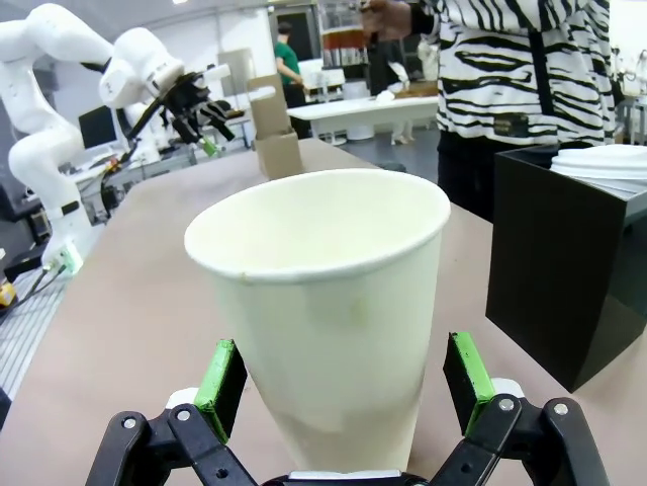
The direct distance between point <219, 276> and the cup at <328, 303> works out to 3.0 centimetres.
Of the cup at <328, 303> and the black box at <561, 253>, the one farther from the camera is the black box.
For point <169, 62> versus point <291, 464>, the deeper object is point <169, 62>.
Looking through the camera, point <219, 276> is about 9.6 centimetres away.
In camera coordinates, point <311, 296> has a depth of 8.9 centimetres.
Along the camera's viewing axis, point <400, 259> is 9.2 centimetres out.
